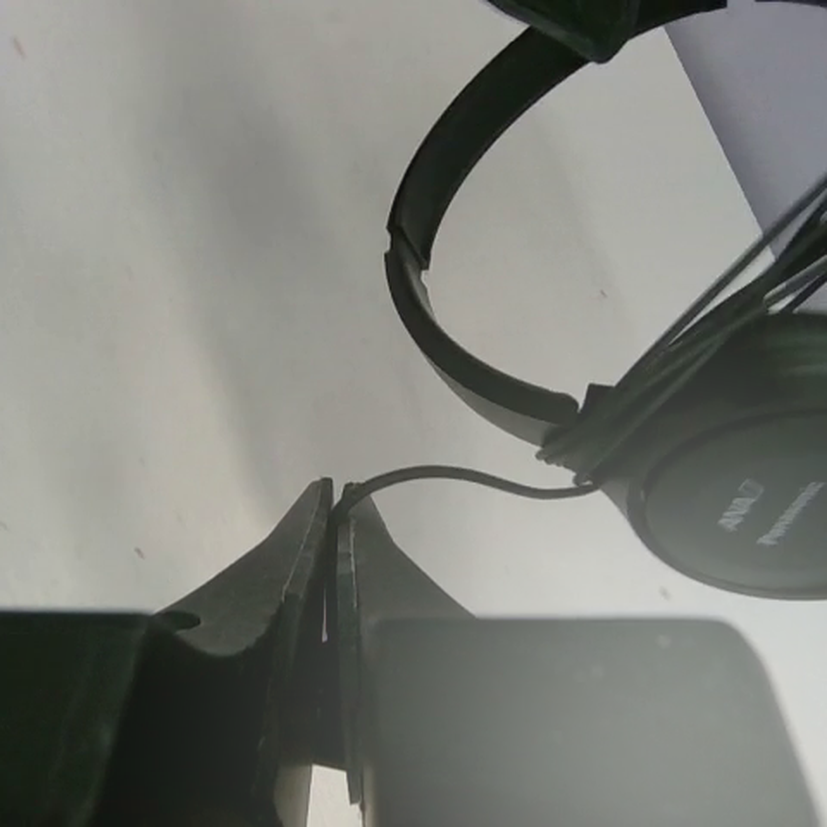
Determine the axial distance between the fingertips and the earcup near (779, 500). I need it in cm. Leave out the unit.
0.6
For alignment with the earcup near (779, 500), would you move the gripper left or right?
right
